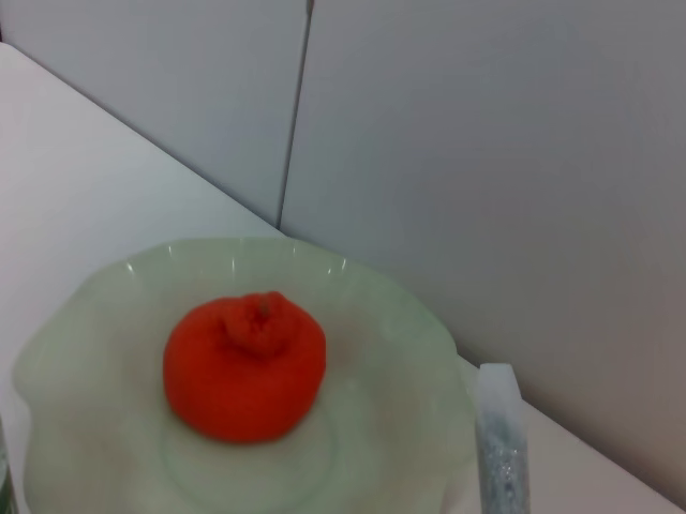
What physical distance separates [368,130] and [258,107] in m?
0.101

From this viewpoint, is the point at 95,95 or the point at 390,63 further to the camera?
the point at 95,95

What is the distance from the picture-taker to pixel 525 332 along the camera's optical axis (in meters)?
0.403

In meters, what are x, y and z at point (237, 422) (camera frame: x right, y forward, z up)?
(-0.057, 0.330, -0.083)

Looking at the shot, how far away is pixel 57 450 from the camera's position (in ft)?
0.915

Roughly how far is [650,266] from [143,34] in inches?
16.62

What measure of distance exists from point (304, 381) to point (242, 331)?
0.047 m

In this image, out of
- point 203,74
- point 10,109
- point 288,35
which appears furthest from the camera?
point 10,109

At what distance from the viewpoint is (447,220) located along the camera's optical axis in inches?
16.08

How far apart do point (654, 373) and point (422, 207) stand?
164mm

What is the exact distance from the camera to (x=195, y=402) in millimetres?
330

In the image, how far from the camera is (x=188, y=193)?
52.6cm

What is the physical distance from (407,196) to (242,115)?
0.509 feet

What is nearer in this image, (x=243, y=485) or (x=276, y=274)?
(x=243, y=485)

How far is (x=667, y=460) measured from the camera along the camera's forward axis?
0.374 metres

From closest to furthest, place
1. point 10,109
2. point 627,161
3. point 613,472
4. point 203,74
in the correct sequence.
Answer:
point 627,161 → point 613,472 → point 203,74 → point 10,109

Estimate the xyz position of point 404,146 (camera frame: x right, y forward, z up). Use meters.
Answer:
(0.034, 0.408, 0.071)

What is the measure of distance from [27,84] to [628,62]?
1.770ft

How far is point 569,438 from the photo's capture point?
39.4 cm

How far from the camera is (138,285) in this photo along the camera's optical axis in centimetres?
36.3

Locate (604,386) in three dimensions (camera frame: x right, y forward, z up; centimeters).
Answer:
(14.8, 38.2, -7.4)

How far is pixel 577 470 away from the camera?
0.377 meters

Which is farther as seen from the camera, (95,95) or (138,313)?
(95,95)
